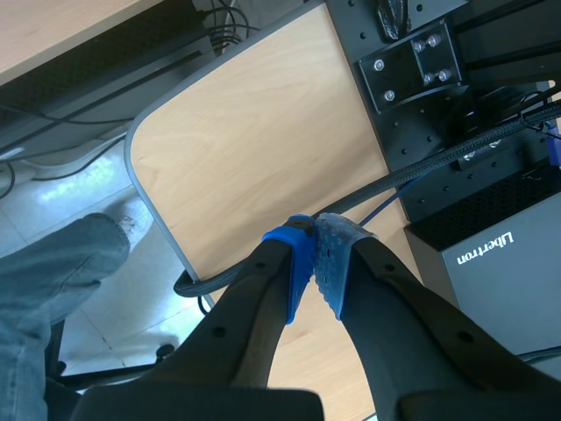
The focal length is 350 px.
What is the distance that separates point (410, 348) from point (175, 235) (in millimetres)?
319

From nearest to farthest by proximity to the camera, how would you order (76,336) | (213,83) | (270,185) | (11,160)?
1. (213,83)
2. (270,185)
3. (11,160)
4. (76,336)

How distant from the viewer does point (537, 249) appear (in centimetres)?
33.2

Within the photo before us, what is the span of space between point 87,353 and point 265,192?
1.15 meters

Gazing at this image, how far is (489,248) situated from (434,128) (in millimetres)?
132

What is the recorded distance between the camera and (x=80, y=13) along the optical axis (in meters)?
0.31

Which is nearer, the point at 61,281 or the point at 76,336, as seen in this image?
the point at 61,281

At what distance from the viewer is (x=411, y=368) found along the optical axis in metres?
0.07

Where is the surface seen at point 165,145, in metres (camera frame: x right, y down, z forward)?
(-0.115, -0.070, 0.334)

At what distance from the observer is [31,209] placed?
1.03 metres

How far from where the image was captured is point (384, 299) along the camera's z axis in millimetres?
85

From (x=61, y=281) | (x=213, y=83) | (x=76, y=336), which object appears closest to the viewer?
(x=213, y=83)

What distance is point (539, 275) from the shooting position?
0.34 m

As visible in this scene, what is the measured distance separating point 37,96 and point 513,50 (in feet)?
1.78

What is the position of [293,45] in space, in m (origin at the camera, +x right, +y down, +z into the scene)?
(0.009, -0.163, 0.323)

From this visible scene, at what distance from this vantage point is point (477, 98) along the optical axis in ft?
1.08

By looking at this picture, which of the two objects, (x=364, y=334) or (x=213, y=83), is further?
(x=213, y=83)

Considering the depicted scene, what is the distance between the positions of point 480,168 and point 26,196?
3.866 ft

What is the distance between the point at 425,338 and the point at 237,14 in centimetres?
107.2

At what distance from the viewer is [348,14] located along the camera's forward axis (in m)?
0.32

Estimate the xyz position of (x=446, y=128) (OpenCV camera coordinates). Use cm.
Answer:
(17.0, -9.3, 35.6)

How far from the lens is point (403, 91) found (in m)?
0.33

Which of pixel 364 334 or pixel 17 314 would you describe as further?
pixel 17 314
